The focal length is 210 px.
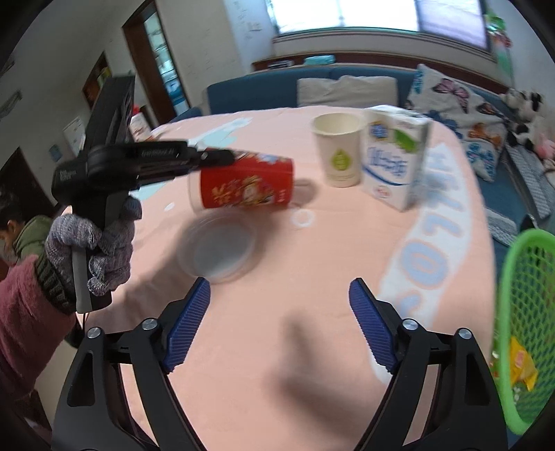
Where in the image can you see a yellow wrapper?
(522,364)

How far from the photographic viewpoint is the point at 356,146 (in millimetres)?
220

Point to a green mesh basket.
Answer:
(520, 312)

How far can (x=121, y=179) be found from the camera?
12.5 cm

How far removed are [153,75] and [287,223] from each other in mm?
3012

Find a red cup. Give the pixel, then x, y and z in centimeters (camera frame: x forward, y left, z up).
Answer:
[246,187], at (23.0, 3.6, 4.0)

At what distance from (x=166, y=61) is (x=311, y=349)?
3.432 meters

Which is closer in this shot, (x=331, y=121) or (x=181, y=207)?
(x=331, y=121)

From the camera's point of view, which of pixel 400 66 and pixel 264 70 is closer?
pixel 400 66

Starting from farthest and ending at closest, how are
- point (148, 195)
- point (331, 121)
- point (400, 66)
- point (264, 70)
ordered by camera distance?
point (264, 70) → point (400, 66) → point (148, 195) → point (331, 121)

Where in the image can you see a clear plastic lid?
[217, 248]

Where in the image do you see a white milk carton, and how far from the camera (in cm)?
(395, 156), 18.9 cm

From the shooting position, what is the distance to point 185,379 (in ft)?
0.459

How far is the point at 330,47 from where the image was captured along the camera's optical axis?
1.357 meters

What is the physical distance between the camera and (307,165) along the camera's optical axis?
0.326 metres

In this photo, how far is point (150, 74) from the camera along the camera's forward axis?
1848 mm

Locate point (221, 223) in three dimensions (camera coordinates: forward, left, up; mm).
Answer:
(271, 75, 0)

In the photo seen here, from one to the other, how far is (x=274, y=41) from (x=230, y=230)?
218.4 centimetres

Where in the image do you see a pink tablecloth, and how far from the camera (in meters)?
(243, 347), 0.158 meters

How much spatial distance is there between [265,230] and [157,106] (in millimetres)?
2919

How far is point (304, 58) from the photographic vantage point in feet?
3.986

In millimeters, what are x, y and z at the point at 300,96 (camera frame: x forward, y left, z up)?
(1131, -126, 774)

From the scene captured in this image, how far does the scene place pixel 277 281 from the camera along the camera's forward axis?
0.651ft
